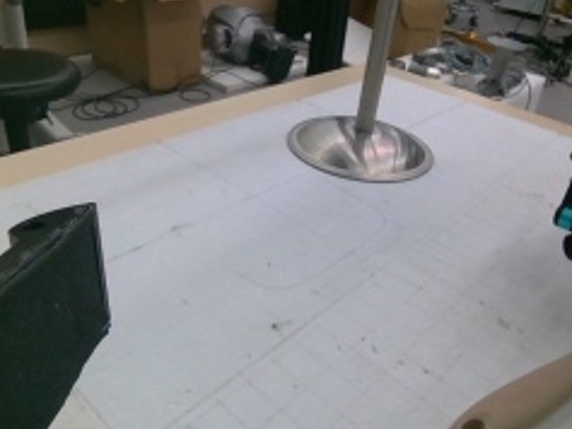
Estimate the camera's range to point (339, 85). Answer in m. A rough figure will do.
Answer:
Roughly 0.71 m from the viewpoint.
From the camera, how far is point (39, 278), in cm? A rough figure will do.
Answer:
Depth: 7 cm.
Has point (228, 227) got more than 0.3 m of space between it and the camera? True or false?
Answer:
true
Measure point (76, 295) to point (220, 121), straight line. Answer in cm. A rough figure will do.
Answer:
About 50 cm.
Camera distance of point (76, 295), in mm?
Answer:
That's 82 mm.
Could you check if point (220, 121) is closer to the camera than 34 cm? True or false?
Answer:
false
